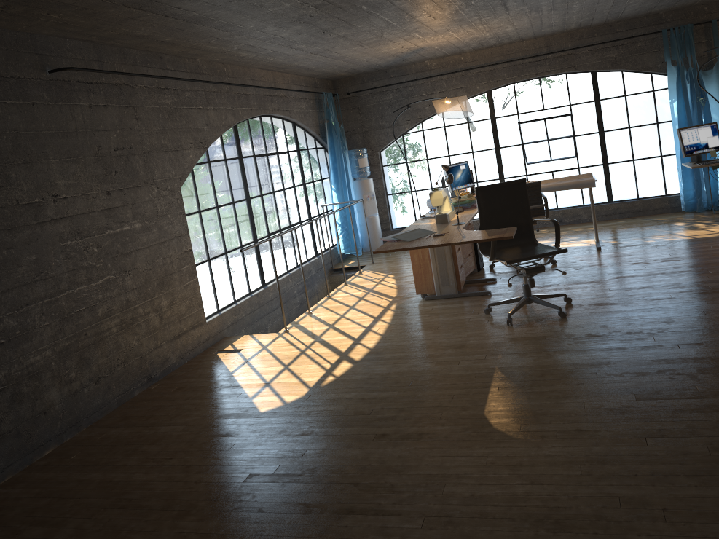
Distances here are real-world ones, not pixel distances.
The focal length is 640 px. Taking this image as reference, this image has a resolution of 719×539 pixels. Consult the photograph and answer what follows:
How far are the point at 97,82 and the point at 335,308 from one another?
2924 millimetres

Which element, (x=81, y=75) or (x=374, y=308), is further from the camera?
(x=374, y=308)

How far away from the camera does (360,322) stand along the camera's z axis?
5568mm

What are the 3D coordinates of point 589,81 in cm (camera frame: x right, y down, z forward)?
(729, -593, 1994)

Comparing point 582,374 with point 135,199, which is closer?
point 582,374

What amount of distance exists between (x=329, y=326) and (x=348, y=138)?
4428mm

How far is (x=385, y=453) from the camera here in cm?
317

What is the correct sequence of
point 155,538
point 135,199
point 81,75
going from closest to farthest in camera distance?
point 155,538, point 81,75, point 135,199

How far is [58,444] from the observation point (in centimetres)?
396

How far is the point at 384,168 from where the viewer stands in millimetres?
31242

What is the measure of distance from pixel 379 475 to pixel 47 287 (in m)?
2.36

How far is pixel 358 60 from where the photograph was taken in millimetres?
7600

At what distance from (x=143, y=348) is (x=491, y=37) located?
5.34 meters

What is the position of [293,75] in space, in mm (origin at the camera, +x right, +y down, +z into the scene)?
(-829, -2422, 7851)

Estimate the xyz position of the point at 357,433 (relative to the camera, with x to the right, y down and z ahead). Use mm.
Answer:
(-12, 848, 3444)

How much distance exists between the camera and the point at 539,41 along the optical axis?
824 centimetres

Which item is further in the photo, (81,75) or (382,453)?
(81,75)

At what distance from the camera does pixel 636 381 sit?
11.4 ft

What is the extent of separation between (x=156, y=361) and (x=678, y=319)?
3.70 metres

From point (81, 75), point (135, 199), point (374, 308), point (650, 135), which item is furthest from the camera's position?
point (650, 135)

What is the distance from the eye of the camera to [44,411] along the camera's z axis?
3.88m

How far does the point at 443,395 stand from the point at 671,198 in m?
5.93

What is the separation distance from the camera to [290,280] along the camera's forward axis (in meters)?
7.23
